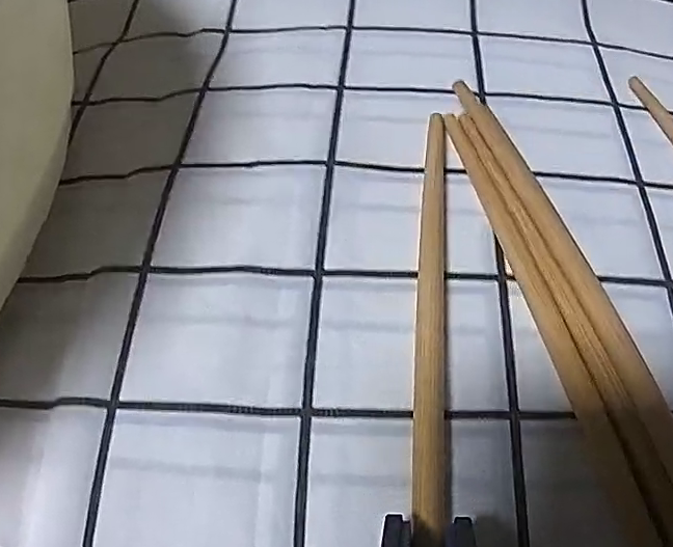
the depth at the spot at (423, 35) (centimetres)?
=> 22.9 cm.
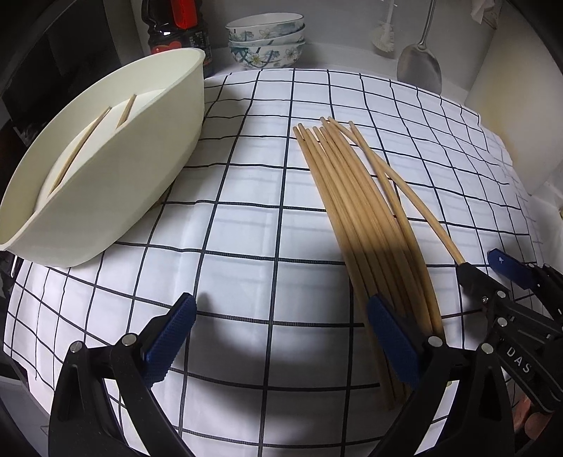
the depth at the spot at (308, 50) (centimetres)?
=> 28.5 cm.
